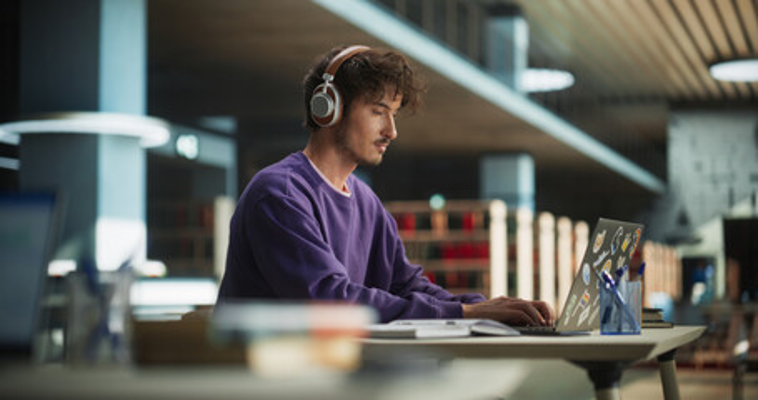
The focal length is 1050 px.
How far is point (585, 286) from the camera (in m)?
1.849
